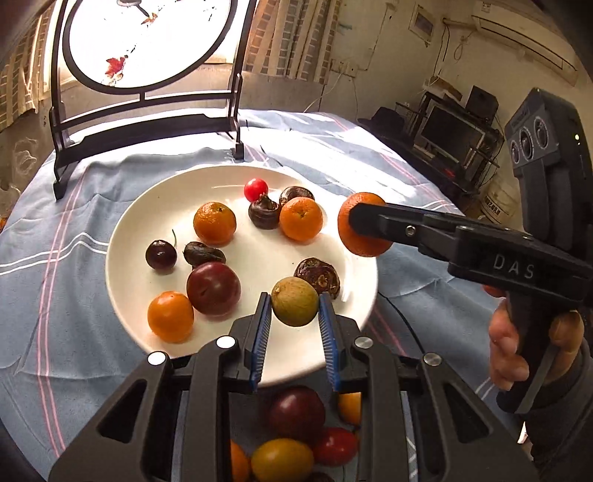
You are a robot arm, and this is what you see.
The camera's distance to point (x=382, y=304) comes out to 21.5 cm.
The real-world distance between point (x=448, y=311) and point (x=125, y=124) is approximately 56.8 cm.
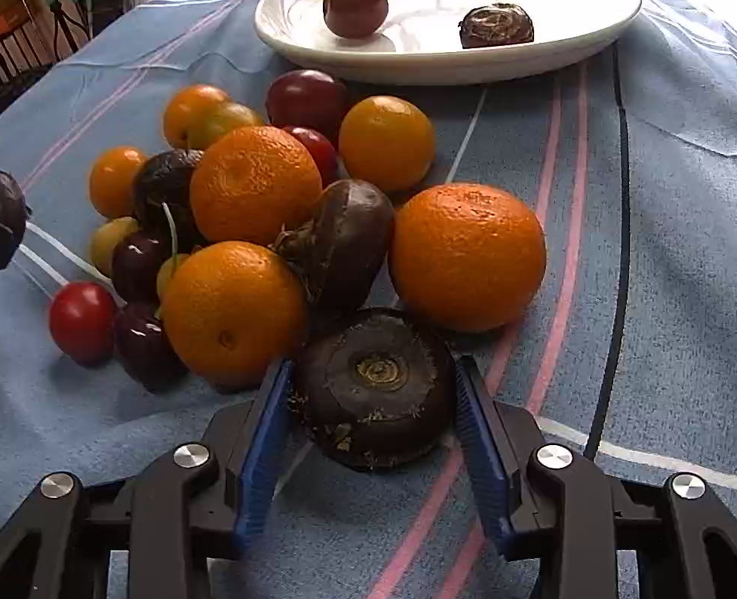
The camera's distance to point (x=188, y=185) comes out to 15.6 cm.
The real-world distance between point (x=47, y=381) and point (x=497, y=225) is approximately 17.0 cm.
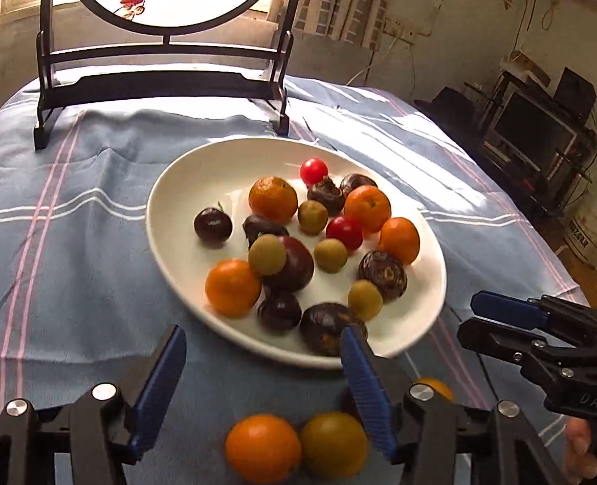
The camera's distance to point (x=37, y=416) comes out to 5.3 cm.
The real-world distance between point (x=287, y=4) and point (x=37, y=416) is approximately 50.7 cm.
